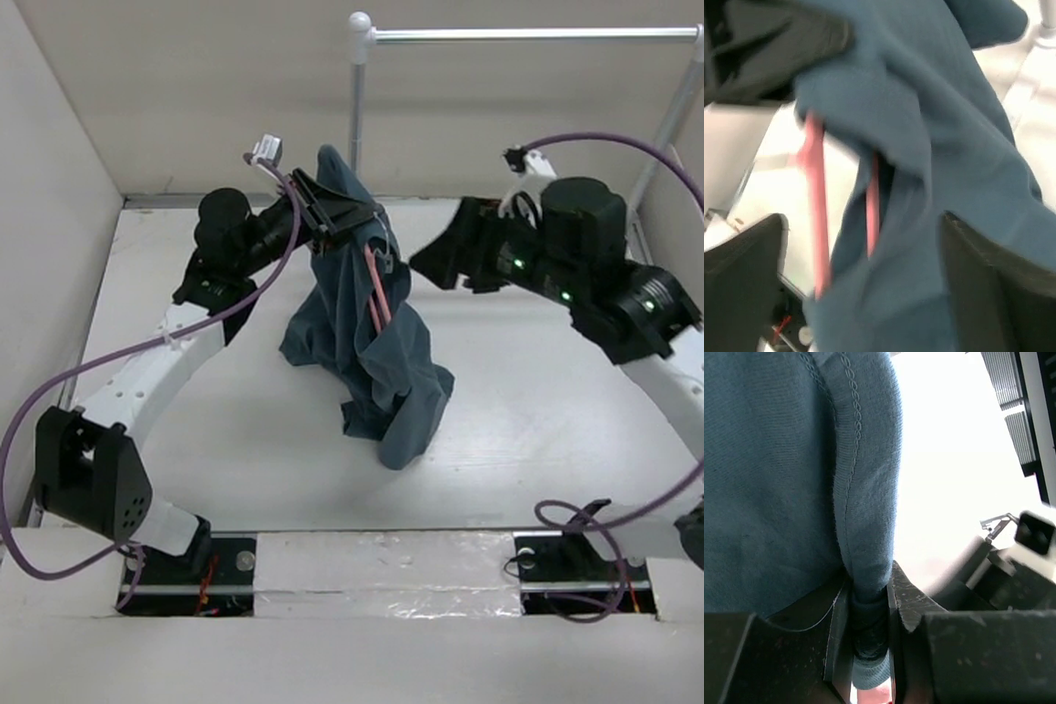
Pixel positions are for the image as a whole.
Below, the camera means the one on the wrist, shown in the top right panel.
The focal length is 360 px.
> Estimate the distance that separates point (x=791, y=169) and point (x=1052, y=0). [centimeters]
53.8 centimeters
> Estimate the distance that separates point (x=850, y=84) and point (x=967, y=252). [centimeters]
11.3 centimeters
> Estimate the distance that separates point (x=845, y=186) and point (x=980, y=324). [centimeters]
57.8 centimeters
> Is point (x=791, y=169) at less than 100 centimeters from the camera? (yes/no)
yes
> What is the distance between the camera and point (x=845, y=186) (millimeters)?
660 millimeters
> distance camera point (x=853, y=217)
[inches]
8.6 inches
